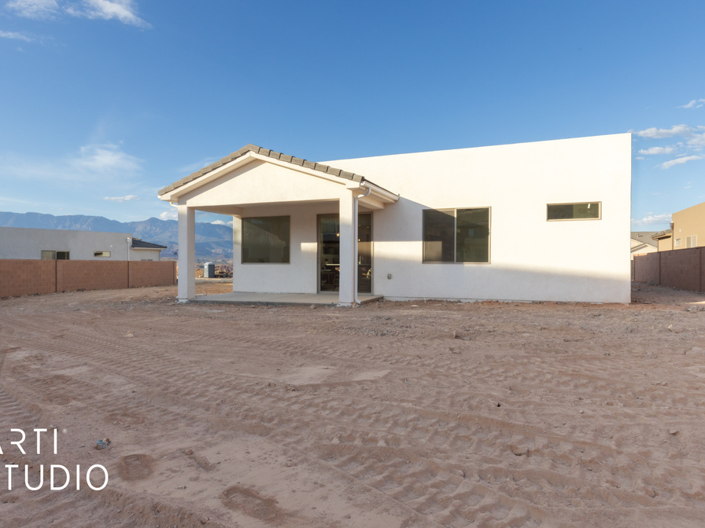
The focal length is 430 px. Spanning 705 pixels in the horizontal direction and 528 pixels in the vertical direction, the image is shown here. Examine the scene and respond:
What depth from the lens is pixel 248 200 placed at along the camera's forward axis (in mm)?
11080

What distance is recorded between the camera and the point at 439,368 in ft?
14.8

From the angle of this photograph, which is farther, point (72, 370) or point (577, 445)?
point (72, 370)

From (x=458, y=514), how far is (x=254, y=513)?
100cm

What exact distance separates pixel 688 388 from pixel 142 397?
4802 millimetres

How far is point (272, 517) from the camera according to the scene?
2.09m

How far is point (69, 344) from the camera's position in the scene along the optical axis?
6.22m

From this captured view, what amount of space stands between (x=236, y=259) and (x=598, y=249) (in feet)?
33.9

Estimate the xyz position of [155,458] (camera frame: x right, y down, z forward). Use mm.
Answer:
(-1244, 1229, 2705)

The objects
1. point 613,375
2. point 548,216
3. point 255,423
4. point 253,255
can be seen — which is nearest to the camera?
point 255,423

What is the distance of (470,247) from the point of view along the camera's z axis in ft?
36.8

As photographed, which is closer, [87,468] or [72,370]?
[87,468]

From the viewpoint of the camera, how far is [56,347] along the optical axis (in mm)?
6014

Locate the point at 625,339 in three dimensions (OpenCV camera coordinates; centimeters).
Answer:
(384, 106, 598)

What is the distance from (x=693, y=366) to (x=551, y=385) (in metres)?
1.79

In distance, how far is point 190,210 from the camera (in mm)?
11799

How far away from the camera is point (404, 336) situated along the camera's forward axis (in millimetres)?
6402

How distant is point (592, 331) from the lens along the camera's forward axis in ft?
21.8

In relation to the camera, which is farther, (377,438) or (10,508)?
(377,438)

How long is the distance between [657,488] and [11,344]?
25.4ft

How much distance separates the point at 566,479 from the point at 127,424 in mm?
3006

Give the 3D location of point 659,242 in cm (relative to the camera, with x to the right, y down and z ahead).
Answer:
(2484, -175, 3434)

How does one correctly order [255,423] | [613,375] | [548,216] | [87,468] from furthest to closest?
1. [548,216]
2. [613,375]
3. [255,423]
4. [87,468]
